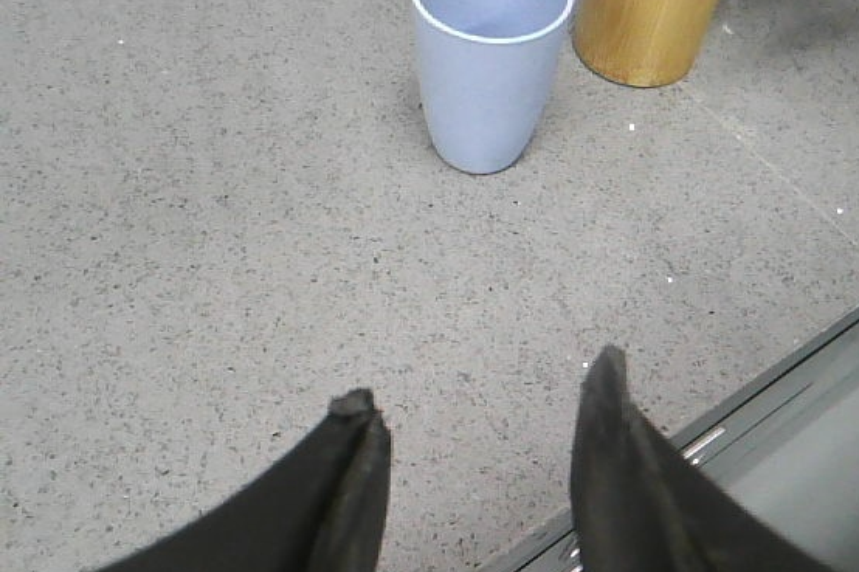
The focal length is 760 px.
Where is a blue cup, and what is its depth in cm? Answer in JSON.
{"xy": [493, 0], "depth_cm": 40.6}
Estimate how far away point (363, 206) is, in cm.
41.7
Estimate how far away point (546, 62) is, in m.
0.37
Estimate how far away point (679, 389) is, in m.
0.37
